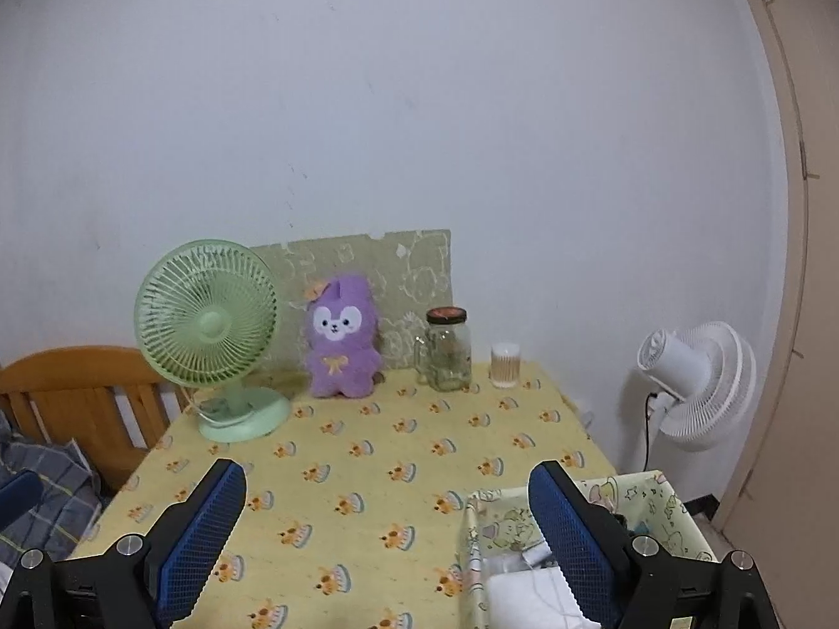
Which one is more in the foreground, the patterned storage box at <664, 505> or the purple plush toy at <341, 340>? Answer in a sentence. The patterned storage box is nearer.
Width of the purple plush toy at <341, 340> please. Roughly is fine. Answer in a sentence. My estimate is 13 cm.
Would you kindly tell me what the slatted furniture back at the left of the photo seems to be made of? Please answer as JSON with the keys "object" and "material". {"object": "slatted furniture back", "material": "wood"}
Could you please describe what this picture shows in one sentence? Two gripper fingers reach towards a table with a patterned yellow cover, which holds a green fan, a purple plush toy, a jar with a handle and a small container, with an open patterned box in front and a white fan to the right.
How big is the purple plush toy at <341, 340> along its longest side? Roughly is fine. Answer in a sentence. I'd put the purple plush toy at <341, 340> at 22 cm.
